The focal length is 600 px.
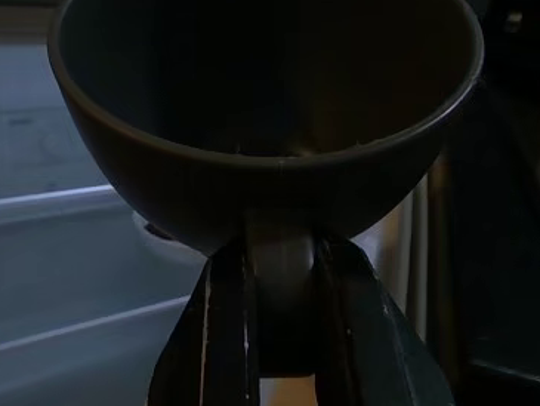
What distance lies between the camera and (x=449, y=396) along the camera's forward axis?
75 millimetres

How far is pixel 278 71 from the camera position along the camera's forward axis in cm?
17.4

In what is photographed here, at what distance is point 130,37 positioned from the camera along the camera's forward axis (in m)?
0.146

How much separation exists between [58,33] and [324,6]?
0.077 metres

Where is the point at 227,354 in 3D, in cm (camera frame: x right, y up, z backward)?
(-0.5, -1.8, -7.5)

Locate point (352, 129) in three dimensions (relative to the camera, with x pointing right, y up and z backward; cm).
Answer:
(2.3, 2.1, -16.9)

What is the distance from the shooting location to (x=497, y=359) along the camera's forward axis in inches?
4.04

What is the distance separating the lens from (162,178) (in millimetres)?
101

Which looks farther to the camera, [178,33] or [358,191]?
[178,33]

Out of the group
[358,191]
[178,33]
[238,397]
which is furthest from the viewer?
[178,33]

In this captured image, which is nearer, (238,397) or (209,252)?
(238,397)

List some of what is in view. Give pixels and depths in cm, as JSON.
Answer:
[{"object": "bowl", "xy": [265, 100], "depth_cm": 17.8}]

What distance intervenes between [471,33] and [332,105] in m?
0.057

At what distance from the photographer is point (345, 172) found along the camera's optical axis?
0.327 feet

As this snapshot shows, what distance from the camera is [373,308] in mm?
83

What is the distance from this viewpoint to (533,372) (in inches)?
3.99

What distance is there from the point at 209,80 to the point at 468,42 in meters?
0.076
